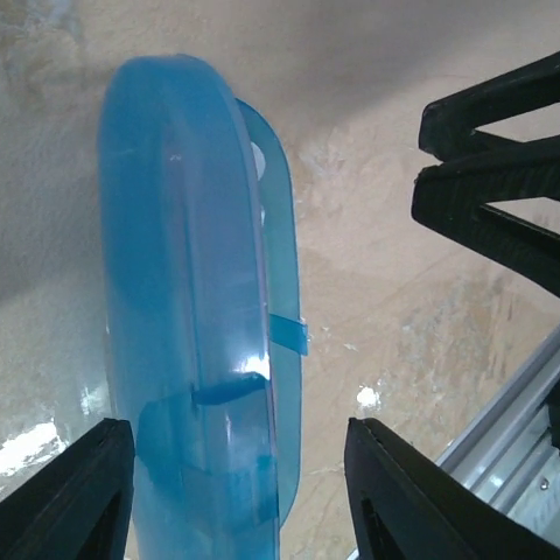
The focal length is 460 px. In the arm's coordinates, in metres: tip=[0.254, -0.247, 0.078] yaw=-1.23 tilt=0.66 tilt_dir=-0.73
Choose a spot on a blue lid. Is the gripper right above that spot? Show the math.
Blue lid: pixel (212, 413)
Spot straight below the gripper: (240, 442)
Offset right in the image ≈ -0.009 m
Offset up in the image ≈ 0.011 m
Image right, in the arm's axes = (cos(yaw), sin(yaw)) = (cos(-1.23), sin(-1.23)) = (0.334, -0.942)
Image up, in the arm's axes = (-sin(yaw), cos(yaw)) = (0.942, 0.334)
Move = offset right × image right + offset up × image up = -0.009 × (0.334, -0.942) + 0.011 × (0.942, 0.334) = (0.007, 0.012) m
Goal = tip + move = (0.254, -0.247) + (0.007, 0.012) = (0.261, -0.235) m
Length of the move = √(0.007² + 0.012²) = 0.014 m
Lined up (within 0.02 m)? 0.014 < 0.02, so yes
